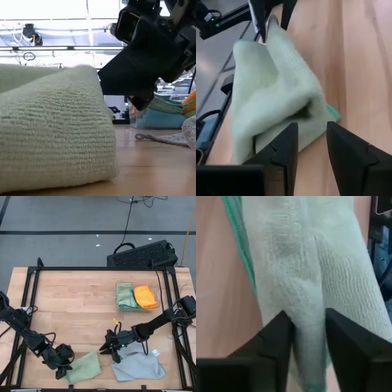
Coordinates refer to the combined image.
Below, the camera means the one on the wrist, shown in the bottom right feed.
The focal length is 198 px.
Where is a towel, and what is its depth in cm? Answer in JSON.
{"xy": [308, 276], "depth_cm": 10.5}
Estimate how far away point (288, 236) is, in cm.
11.1
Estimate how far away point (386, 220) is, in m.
0.22
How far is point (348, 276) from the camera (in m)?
0.12
